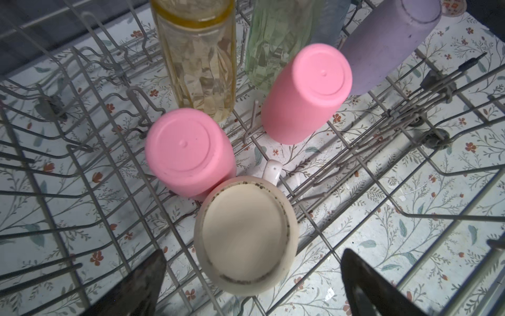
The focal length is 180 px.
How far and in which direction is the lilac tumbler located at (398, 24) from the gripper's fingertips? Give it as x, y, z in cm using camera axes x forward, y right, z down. 8.8, 15.1, -17.9
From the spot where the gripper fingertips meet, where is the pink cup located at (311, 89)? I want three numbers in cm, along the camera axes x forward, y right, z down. 6.2, 5.2, -10.7
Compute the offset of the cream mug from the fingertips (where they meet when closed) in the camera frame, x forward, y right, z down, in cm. 3.9, -0.4, -0.3
